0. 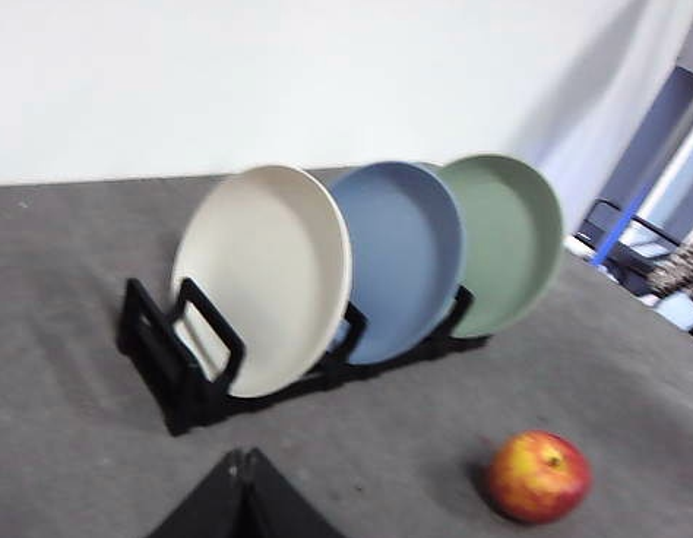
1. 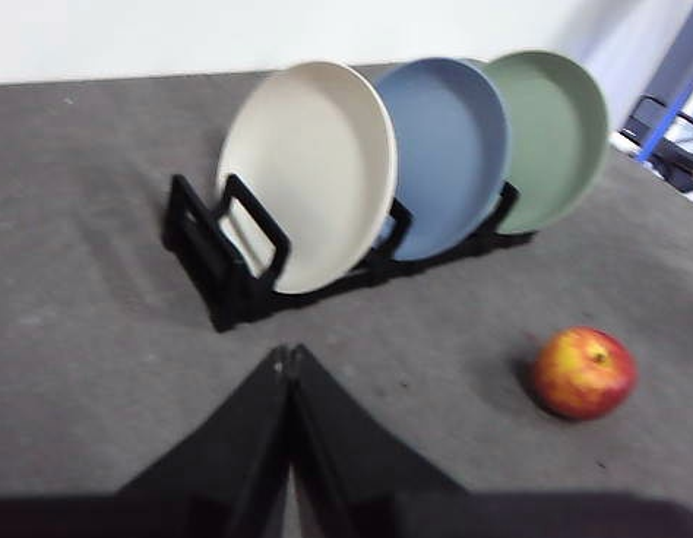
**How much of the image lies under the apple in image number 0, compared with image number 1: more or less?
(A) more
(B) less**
(B) less

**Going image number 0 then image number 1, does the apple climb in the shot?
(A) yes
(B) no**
(A) yes

